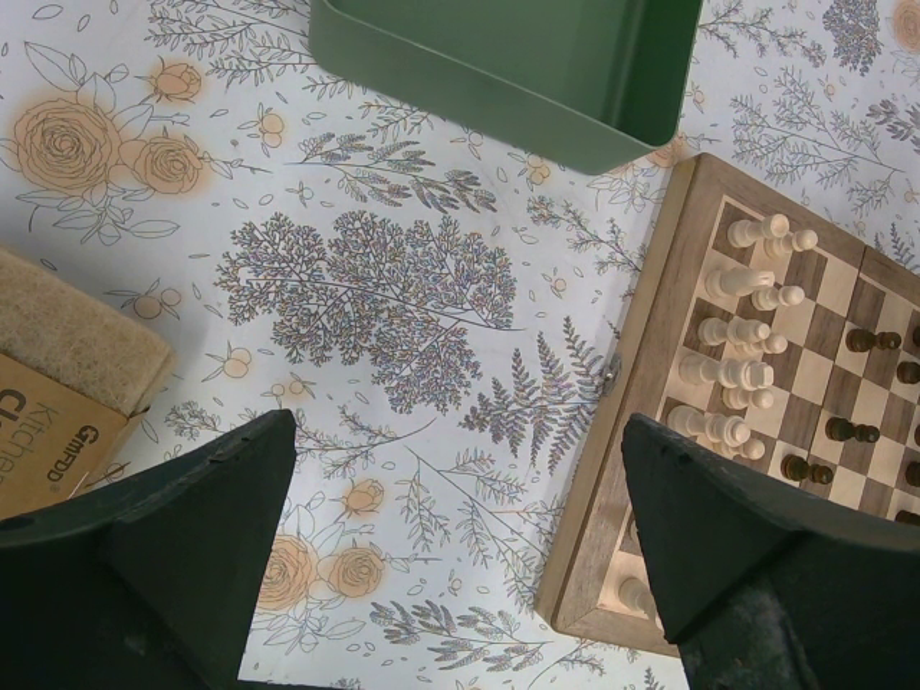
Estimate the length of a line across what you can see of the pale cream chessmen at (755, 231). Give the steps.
Actual size ~ 3.3 cm
Opposite edges: (727, 236), (788, 226)
Size in the image = sqrt((788 - 727)**2 + (236 - 226)**2) = 62 px
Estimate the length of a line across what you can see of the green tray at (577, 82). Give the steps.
Actual size ~ 16.0 cm
Opposite edges: (370, 86), (684, 86)
Size in the image = 684 - 370 = 314 px
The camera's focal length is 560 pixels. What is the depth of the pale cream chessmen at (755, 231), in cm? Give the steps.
Distance = focal length * actual size / size in the image = 560 * 3.3 / 62 = 29.8 cm
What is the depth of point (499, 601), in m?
0.317
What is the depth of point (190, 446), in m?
0.264
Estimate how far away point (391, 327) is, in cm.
29.3
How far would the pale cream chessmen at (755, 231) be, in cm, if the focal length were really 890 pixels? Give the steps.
Distance = focal length * actual size / size in the image = 890 * 3.3 / 62 = 47.4 cm
